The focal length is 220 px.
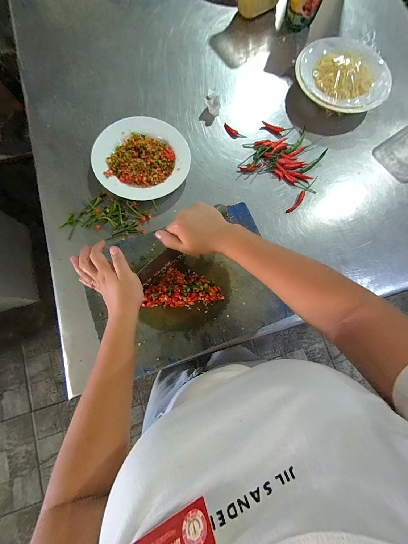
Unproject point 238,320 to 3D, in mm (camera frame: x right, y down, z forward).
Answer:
(63, 88, 402)

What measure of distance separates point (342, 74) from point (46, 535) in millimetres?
880

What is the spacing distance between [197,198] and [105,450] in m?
0.43

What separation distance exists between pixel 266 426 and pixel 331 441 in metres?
0.04

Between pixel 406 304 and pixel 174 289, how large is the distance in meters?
1.75

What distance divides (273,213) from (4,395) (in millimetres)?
1613

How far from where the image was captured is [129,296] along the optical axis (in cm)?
31.7

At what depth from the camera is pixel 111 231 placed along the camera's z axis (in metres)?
0.44

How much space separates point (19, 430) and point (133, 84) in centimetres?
165.6

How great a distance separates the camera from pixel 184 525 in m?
0.13

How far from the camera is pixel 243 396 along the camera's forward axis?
190mm

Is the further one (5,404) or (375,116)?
(5,404)

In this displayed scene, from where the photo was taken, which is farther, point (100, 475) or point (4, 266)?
point (4, 266)

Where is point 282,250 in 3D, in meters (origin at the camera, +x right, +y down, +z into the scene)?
(0.109, -0.030, 0.305)

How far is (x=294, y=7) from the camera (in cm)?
57.8

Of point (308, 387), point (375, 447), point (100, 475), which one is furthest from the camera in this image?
point (100, 475)

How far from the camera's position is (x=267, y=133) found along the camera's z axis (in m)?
0.52

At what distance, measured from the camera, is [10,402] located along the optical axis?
1.18 m

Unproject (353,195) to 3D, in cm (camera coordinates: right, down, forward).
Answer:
(33.7, -17.2, 49.5)

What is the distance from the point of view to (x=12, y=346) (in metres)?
1.21

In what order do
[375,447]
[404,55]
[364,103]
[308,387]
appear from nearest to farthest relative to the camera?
[375,447] < [308,387] < [364,103] < [404,55]

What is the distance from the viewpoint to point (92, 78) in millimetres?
530

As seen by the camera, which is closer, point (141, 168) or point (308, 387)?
point (308, 387)
